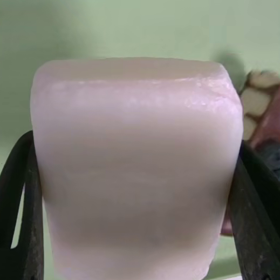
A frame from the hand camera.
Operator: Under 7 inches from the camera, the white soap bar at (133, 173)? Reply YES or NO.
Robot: YES
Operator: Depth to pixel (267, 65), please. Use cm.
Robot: 23.1 centimeters
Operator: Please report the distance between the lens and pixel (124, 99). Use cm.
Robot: 10.3 centimeters
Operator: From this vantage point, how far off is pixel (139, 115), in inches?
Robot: 4.1 inches
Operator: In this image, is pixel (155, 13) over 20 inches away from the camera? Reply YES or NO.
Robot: NO
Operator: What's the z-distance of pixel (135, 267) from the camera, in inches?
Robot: 5.1 inches
